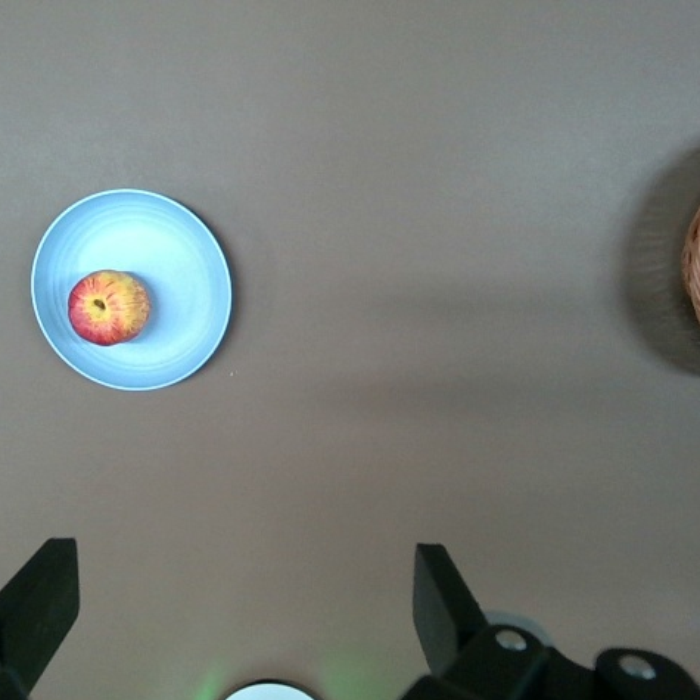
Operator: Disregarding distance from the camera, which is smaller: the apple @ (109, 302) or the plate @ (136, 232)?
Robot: the apple
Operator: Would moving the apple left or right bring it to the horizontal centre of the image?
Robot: right
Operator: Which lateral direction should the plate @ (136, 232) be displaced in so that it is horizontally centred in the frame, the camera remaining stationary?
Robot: right
